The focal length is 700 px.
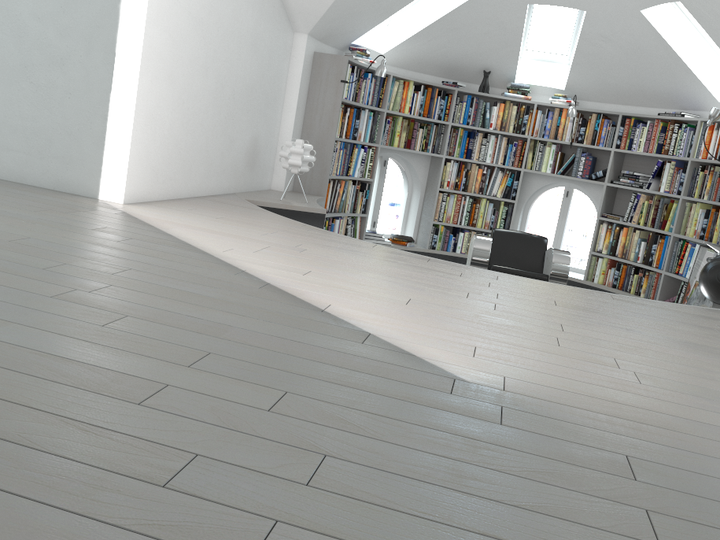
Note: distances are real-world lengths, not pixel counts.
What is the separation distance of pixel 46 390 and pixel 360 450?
0.66m

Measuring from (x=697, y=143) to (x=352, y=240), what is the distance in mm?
4384

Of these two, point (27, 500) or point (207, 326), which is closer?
point (27, 500)

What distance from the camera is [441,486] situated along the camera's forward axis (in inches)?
52.4

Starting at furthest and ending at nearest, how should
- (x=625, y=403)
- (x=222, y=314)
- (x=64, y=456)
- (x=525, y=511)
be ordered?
(x=222, y=314)
(x=625, y=403)
(x=525, y=511)
(x=64, y=456)

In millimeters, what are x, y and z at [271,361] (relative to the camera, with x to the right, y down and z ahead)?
(-232, 240, 1841)

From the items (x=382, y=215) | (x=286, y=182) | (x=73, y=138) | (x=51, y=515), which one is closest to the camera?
(x=51, y=515)

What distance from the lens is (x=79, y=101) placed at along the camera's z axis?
4068 millimetres

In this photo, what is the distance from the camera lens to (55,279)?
88.5 inches

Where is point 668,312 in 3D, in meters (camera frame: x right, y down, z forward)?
(1.58, 0.22, 3.62)

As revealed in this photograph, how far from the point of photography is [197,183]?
16.5 feet

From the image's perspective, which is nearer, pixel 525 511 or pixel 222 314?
pixel 525 511

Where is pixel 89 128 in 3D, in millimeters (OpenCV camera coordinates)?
(-1609, -839, 4080)

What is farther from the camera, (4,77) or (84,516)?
(4,77)

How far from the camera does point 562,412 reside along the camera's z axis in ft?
6.08

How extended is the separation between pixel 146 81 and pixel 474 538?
3.59 m

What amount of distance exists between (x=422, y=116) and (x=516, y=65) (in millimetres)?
1210

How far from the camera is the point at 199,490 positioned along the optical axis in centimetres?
116

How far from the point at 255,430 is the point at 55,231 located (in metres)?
2.00

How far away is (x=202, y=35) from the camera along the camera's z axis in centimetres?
462

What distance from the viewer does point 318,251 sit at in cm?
364

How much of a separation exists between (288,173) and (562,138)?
3327mm

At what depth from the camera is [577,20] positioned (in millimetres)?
7382
